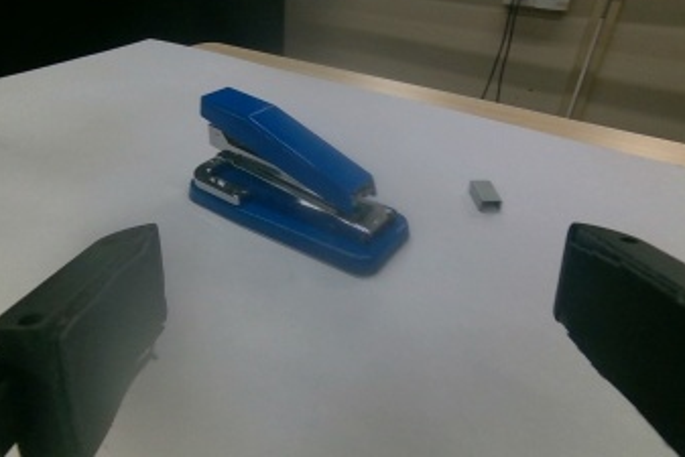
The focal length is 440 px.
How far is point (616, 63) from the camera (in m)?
1.218
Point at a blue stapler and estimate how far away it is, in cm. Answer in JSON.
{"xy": [281, 183], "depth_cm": 24.4}
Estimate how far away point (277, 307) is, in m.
0.201
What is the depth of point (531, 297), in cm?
20.6
